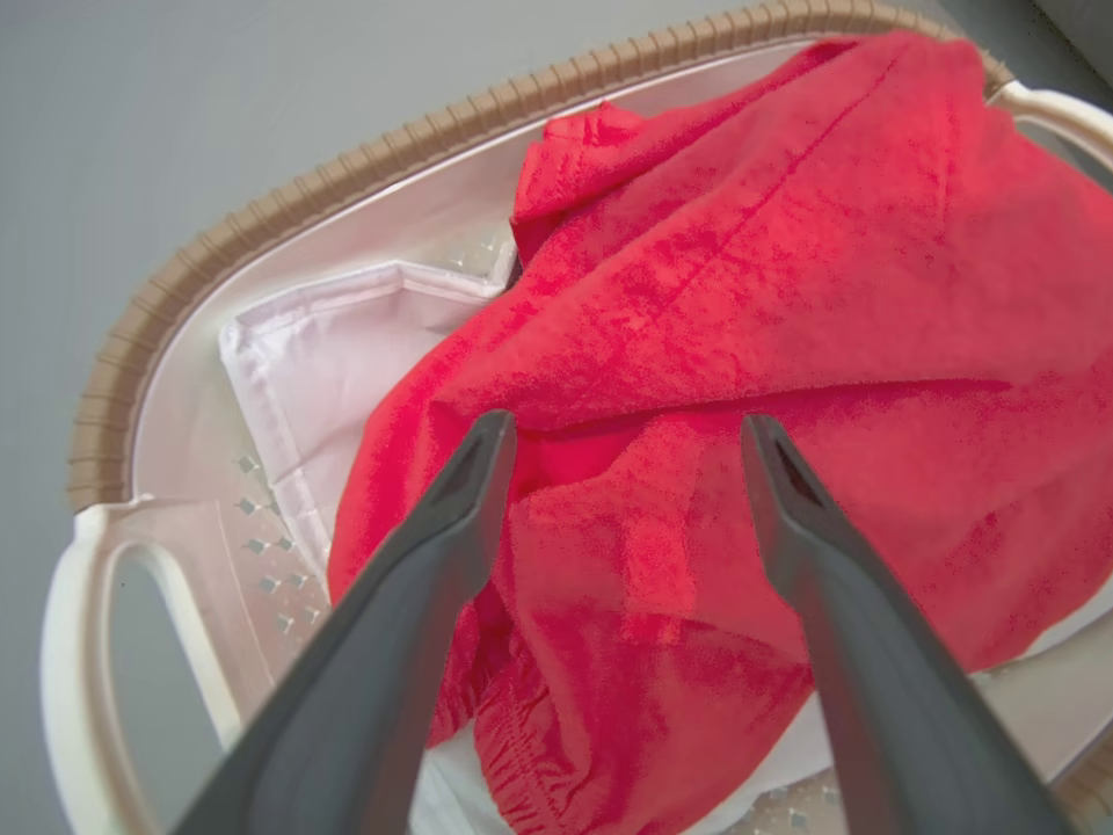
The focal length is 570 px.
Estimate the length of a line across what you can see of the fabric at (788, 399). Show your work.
Actual size ≈ 20.5 cm
Edges: (480, 755), (1019, 135)
Apparent size = sqrt((1019 - 480)^2 + (755 - 135)^2) = 822 px
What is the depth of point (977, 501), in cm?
13.1
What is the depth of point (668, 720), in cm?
14.4
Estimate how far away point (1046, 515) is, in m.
0.140
